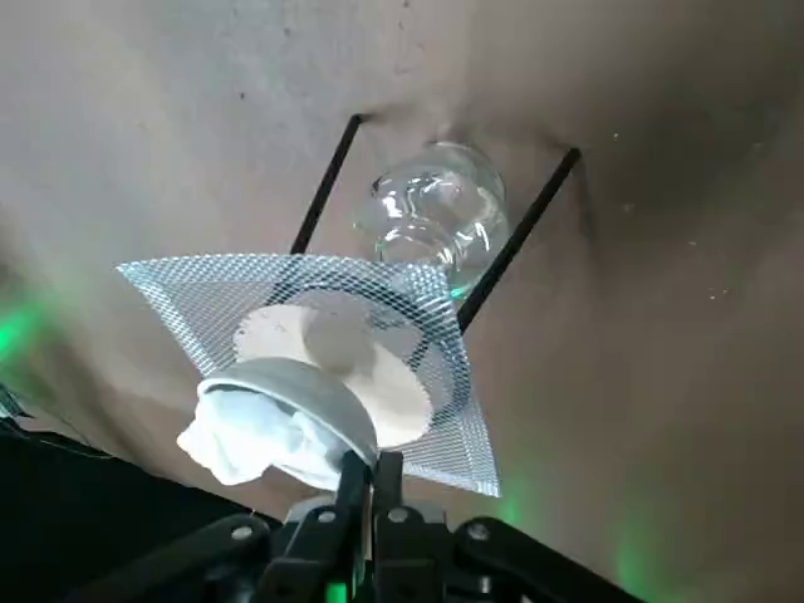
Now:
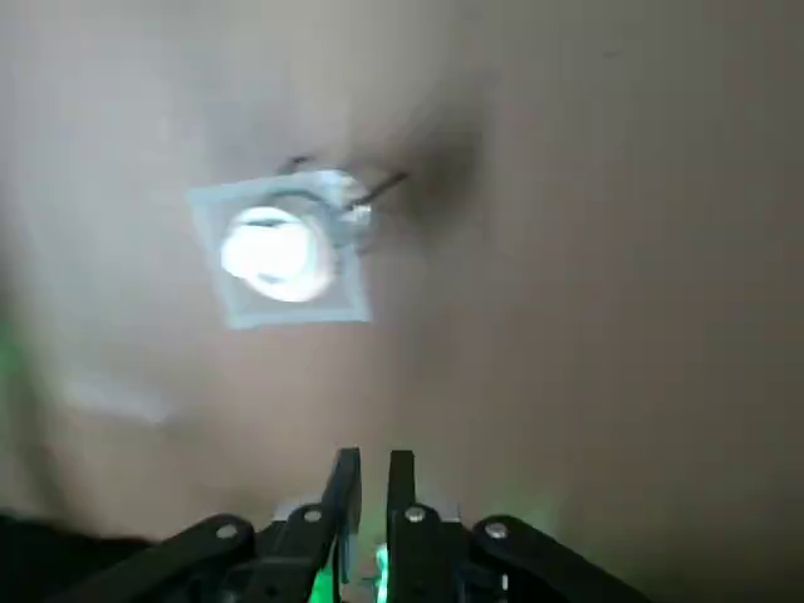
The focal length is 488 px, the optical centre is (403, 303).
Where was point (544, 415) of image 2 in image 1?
[745, 509]
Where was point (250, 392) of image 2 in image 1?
hidden
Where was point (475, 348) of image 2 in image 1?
[650, 422]
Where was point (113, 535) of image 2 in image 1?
[189, 488]
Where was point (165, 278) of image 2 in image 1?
hidden
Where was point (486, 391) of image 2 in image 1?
[654, 469]
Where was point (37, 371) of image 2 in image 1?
[68, 351]
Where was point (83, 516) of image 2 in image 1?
[157, 470]
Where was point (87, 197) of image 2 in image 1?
[45, 165]
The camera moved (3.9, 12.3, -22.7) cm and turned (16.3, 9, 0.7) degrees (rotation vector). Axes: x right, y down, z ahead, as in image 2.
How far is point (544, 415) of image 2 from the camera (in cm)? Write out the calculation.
Match in image 1: (745, 509)
Lens distortion: small
With the camera's turn undone = (745, 509) rotated by (-16.3, -9, -0.7) degrees = (691, 663)
Shift in y = 663 - 415 = 248 px
Pixels from centre = 663 - 303 = 360 px
Depth = (focal length * move down - pixels from centre * move ahead) / shift = (488 * 12.3 - 360 * (-22.7)) / 248 = (6002.4 - (-8172)) / 248 = 14174.4 / 248 = 57.2 cm
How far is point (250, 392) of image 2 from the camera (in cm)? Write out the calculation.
Match in image 1: hidden, so can't triangulate
Depth ≈ 64.9 cm
